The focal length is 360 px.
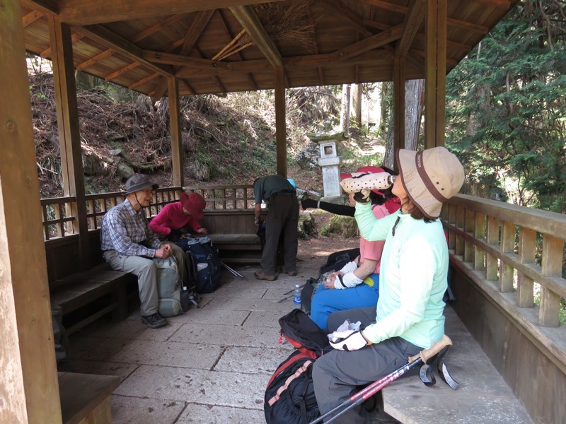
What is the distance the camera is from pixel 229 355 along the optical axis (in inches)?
114

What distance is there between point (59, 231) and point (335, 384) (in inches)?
127

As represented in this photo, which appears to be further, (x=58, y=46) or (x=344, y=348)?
(x=58, y=46)

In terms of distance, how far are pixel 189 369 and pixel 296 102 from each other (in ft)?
54.5

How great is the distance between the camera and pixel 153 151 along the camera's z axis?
1067 centimetres

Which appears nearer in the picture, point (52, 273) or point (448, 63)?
point (52, 273)

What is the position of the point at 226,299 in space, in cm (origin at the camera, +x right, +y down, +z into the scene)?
(-66, 103, 423)

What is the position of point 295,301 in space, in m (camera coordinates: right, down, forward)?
(0.12, 0.88, 3.53)

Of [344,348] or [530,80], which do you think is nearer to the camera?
[344,348]

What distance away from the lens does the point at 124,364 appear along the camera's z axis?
2.81m

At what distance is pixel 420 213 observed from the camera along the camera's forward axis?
163 cm

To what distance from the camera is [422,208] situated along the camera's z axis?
159cm

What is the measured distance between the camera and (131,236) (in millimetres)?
3744

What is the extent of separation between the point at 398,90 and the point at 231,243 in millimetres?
3400

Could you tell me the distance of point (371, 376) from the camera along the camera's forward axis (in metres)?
1.64

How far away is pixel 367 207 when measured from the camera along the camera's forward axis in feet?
7.45

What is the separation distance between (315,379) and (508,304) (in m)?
0.93

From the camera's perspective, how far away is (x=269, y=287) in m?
4.62

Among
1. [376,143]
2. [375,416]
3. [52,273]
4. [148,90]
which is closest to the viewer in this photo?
[375,416]

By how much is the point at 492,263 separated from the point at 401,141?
4.05m

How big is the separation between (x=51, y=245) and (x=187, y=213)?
5.68 ft

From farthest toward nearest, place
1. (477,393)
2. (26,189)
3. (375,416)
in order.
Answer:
1. (375,416)
2. (477,393)
3. (26,189)

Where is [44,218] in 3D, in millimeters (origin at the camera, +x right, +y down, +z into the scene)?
(-2249, 63, 3404)
